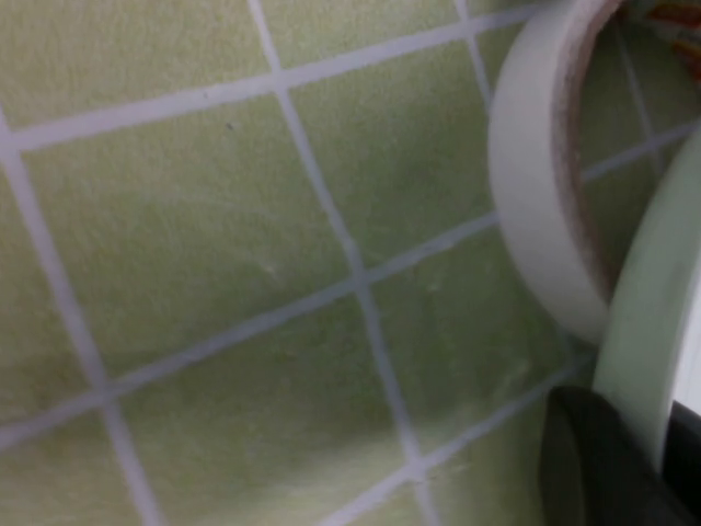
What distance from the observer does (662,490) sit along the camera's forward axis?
0.079 meters

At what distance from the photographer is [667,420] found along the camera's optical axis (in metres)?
0.096

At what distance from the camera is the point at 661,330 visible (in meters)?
0.097

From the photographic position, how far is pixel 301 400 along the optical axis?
0.426 feet

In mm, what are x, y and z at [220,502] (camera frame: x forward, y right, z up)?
(121, -23, -42)

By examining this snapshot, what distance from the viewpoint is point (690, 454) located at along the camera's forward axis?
0.089 metres

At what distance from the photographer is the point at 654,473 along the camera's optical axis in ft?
0.273

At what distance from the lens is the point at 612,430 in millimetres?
94

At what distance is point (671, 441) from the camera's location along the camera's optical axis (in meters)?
0.093

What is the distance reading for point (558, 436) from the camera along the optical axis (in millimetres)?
104
